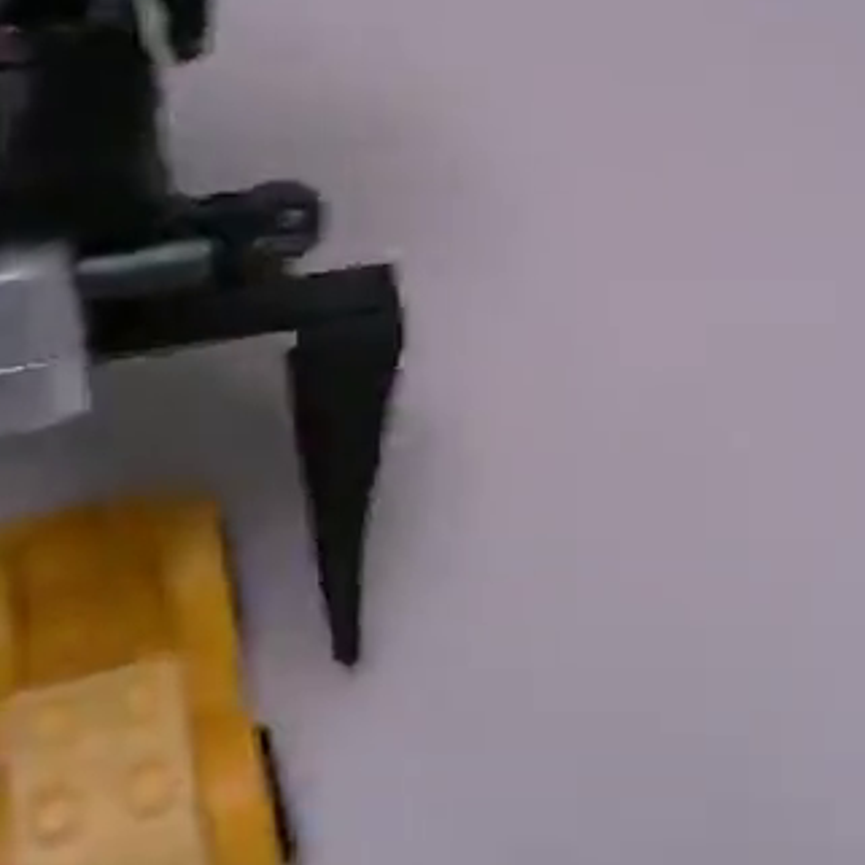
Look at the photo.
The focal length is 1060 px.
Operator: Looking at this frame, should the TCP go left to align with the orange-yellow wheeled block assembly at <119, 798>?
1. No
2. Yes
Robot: 2.
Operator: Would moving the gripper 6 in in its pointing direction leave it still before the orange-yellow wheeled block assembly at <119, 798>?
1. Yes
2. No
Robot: 2.
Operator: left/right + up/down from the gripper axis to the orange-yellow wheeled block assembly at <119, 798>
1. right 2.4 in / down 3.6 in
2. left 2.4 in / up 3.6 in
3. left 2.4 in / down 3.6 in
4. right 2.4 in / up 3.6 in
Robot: 3.
